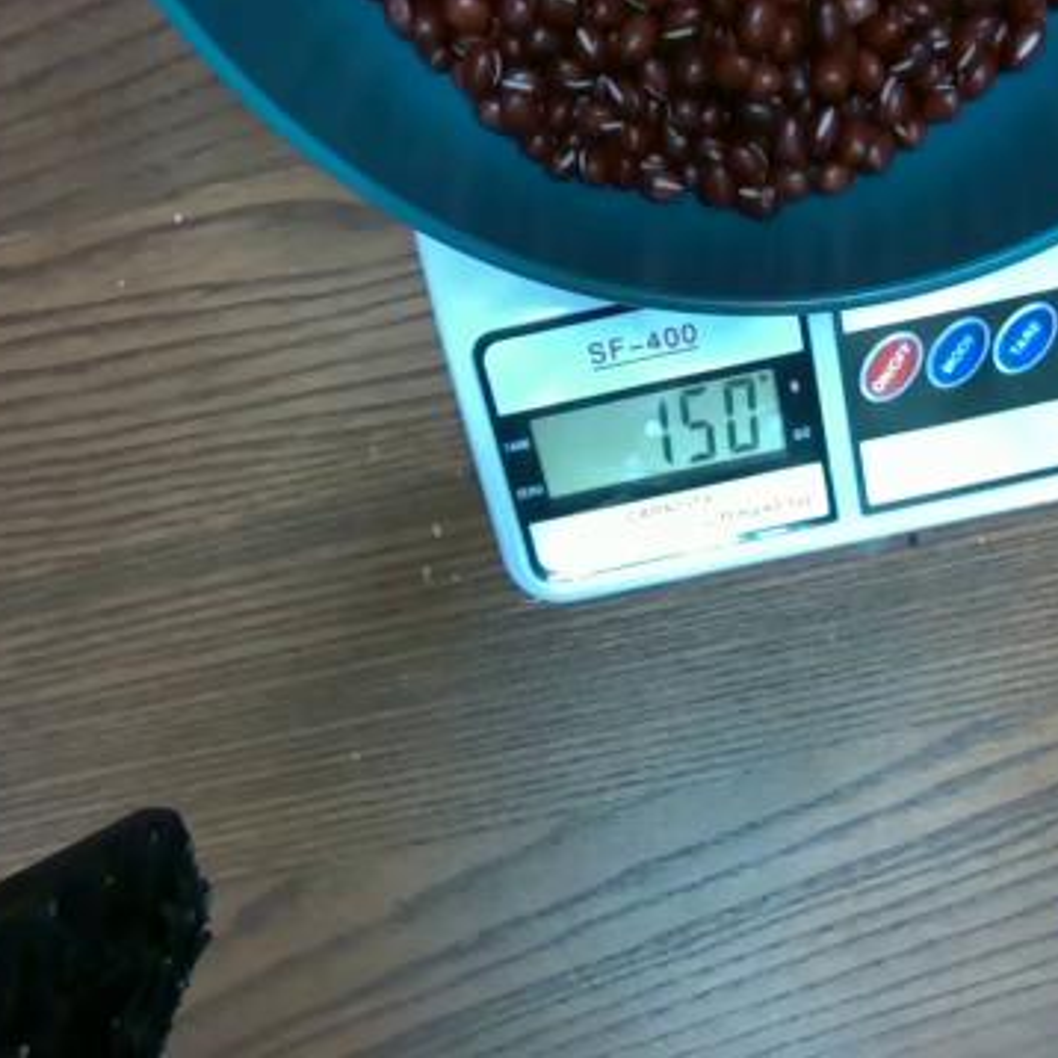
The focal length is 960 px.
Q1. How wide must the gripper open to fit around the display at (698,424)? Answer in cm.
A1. 1.8 cm

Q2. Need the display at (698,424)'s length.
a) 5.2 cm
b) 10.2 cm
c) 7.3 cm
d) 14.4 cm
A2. a) 5.2 cm

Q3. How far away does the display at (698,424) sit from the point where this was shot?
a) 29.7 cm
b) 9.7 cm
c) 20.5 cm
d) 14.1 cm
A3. c) 20.5 cm

